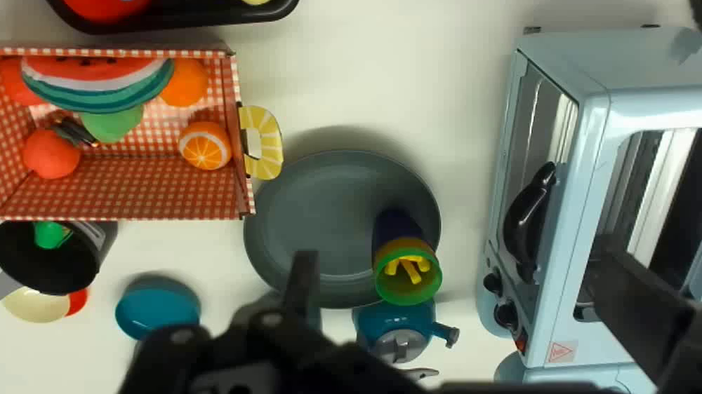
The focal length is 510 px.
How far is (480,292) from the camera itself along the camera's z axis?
71.2cm

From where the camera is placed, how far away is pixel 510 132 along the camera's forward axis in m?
0.566

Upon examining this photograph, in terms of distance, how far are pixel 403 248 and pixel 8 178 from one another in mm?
426

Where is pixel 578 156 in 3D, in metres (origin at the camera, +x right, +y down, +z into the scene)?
(0.182, -0.032, 0.411)

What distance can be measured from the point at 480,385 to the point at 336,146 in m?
0.538

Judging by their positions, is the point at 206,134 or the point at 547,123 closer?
the point at 547,123

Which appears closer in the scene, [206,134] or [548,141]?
[548,141]

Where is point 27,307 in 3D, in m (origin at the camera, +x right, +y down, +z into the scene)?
(-0.419, 0.144, 0.671)

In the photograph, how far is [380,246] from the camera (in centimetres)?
59.5

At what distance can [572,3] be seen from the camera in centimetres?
55.0

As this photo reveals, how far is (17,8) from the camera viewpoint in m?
0.522

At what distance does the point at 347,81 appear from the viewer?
0.583m

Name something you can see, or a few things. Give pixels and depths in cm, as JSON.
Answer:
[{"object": "black pot", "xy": [37, 260], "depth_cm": 61.5}, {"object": "red checkered basket", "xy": [123, 190], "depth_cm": 56.7}, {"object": "teal pan", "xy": [156, 307], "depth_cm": 73.7}, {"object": "grey plate", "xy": [319, 214], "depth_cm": 66.3}, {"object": "teal kettle", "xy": [395, 327], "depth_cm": 68.2}, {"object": "black tray", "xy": [199, 17], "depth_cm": 51.1}]

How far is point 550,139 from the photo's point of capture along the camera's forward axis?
46.2 centimetres

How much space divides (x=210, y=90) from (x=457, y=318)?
499mm

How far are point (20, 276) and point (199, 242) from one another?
0.669 feet

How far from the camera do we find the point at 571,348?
1.729 ft

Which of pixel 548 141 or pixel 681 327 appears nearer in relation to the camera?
pixel 681 327
